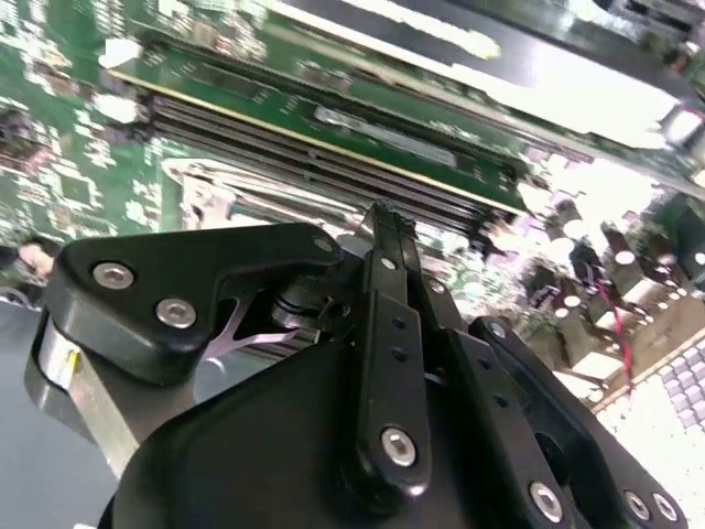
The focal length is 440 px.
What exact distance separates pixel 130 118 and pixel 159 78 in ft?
0.097

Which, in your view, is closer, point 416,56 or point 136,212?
point 416,56

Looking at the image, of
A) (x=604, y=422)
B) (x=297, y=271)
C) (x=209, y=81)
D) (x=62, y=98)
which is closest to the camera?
(x=297, y=271)

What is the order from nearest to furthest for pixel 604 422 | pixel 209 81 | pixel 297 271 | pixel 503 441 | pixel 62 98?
1. pixel 503 441
2. pixel 297 271
3. pixel 209 81
4. pixel 62 98
5. pixel 604 422

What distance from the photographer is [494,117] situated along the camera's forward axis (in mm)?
81

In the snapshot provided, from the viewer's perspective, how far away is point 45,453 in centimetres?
20.5

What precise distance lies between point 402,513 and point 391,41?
0.248 feet

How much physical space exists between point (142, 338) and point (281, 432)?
25 millimetres

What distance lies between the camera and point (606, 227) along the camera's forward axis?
176 mm

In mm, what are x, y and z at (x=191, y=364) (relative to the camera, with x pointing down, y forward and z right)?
(17, 72, -26)

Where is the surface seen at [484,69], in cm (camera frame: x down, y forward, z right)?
(-3.4, 7.7, 2.4)

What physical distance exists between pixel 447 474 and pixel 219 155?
144mm

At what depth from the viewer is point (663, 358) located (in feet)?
0.561

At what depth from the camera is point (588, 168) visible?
0.525 feet

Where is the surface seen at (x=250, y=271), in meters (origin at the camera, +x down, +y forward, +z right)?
(0.002, 0.092, -0.021)

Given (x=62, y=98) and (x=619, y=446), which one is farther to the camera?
(x=62, y=98)

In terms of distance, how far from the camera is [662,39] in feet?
0.413

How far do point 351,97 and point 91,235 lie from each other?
0.489 feet

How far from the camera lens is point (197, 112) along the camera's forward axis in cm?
16.0

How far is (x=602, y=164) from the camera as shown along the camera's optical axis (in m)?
0.159

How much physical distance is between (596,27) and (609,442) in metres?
0.114

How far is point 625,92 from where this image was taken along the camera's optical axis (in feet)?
0.254

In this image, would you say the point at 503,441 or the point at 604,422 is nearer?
the point at 503,441
